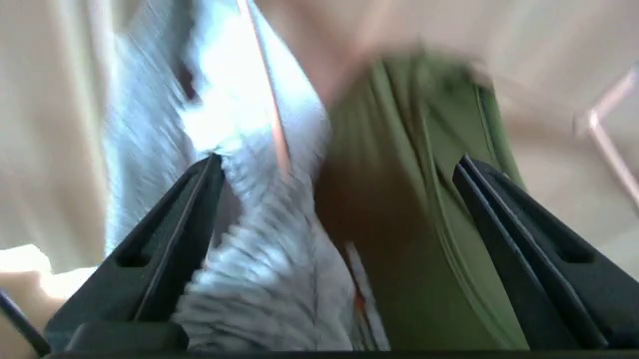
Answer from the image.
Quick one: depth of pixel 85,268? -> It's 82.8 centimetres away.
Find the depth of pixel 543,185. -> 48.4 centimetres.
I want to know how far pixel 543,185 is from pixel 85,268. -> Roughly 101.8 centimetres in a straight line.
